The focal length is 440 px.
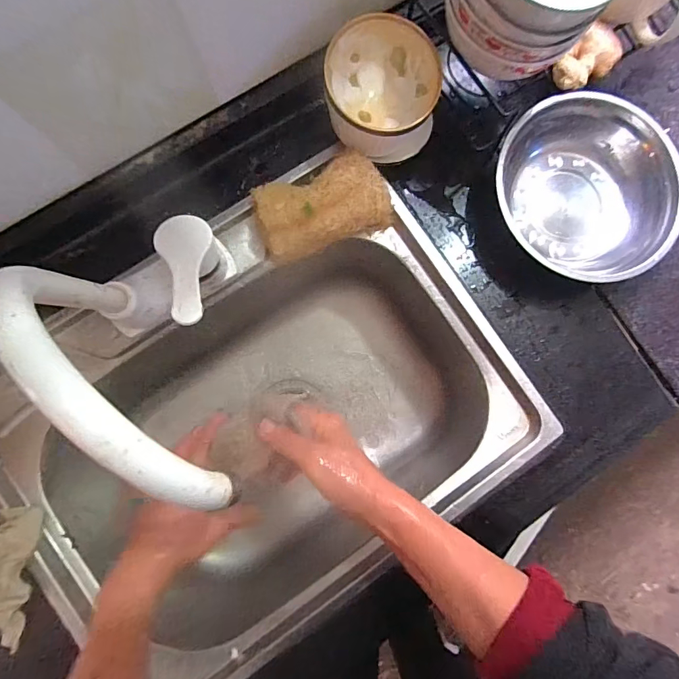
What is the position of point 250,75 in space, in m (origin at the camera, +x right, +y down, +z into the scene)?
(-0.087, -0.262, 0.448)

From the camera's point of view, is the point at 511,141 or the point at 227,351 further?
the point at 227,351

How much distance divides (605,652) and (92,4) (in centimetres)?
55.8

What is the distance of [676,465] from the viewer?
1.140m

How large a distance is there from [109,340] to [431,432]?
43.5 centimetres

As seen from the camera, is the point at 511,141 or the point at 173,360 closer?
the point at 511,141

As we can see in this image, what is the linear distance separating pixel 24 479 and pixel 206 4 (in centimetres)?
47.2

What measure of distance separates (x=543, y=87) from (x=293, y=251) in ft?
1.050

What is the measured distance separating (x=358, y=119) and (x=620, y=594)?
1363mm

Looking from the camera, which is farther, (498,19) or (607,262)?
(607,262)

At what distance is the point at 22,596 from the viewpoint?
43.8 centimetres

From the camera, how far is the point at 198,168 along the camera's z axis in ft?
1.593

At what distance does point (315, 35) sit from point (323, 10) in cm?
2.4

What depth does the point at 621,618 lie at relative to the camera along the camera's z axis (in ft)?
3.779

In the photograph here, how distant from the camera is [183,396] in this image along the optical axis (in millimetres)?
637

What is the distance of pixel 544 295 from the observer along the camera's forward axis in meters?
0.495

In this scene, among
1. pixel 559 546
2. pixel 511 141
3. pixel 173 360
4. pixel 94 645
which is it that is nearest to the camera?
pixel 94 645

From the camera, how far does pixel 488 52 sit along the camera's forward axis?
0.390 m

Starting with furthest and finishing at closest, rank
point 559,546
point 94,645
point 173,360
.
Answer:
point 559,546 > point 173,360 > point 94,645

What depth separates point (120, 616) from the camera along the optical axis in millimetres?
350

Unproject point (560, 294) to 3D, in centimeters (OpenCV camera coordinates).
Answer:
(25.7, -5.2, 49.5)

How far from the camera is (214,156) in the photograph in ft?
1.599

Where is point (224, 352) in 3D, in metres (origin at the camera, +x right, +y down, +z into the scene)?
(-0.164, 0.019, 0.654)
